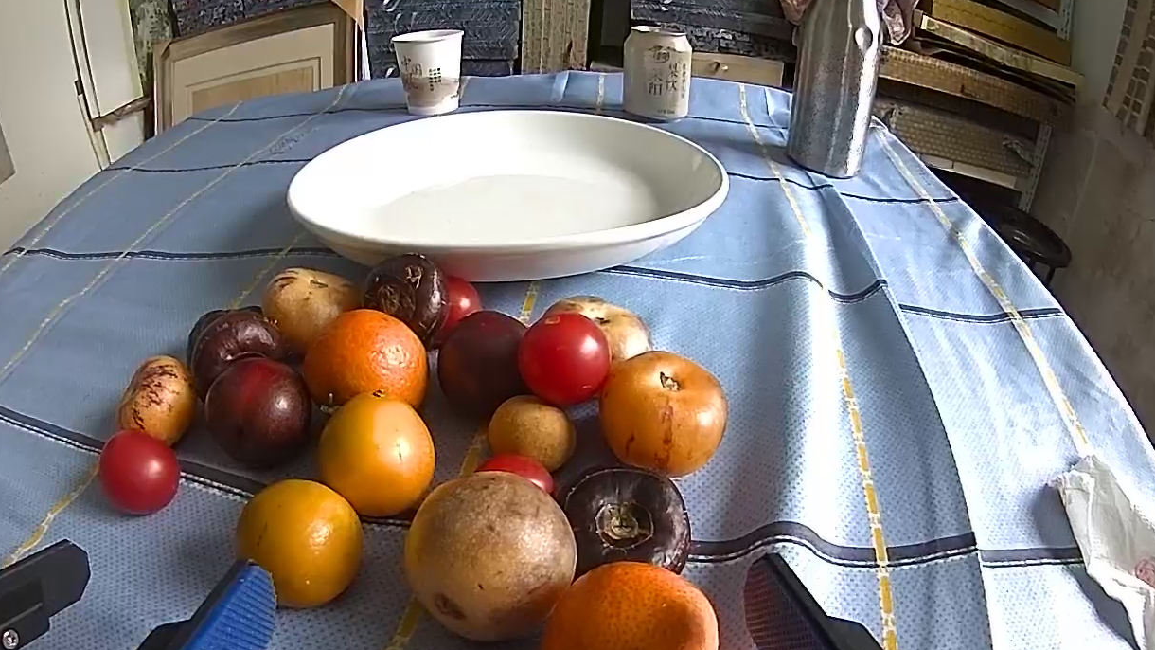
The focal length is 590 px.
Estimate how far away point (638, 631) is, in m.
0.11
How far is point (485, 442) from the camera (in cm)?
20.9
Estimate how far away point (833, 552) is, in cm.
16.7
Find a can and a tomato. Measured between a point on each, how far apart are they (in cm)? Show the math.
Can: pixel (659, 57), depth ≈ 45.5 cm
Tomato: pixel (564, 352), depth ≈ 18.6 cm
Offset across the image ≈ 31.7 cm
Depth offset = 45.5 - 18.6 = 26.9 cm
Straight-line distance = √(offset across the image² + depth offset²) = √(31.7² + 26.9²) = 41.6 cm
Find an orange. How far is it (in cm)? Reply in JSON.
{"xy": [632, 639], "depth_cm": 11.2}
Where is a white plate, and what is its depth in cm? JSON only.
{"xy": [496, 194], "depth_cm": 35.9}
